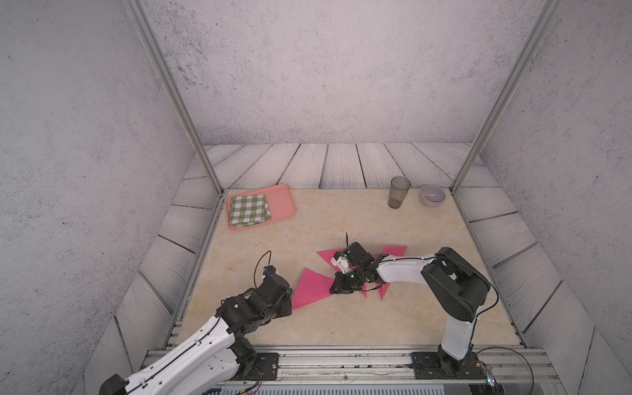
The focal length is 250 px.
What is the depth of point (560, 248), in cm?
71.3
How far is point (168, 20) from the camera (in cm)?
75.2
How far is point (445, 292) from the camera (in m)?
0.49
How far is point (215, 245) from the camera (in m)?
1.05
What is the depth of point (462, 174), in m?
1.18
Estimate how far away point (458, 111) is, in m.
0.97
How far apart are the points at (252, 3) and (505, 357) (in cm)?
131.2
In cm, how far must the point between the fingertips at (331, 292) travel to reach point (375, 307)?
16.1
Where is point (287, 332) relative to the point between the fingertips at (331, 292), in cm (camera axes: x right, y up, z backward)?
-14.7, -10.5, 8.5
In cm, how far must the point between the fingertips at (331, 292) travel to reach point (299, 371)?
26.4
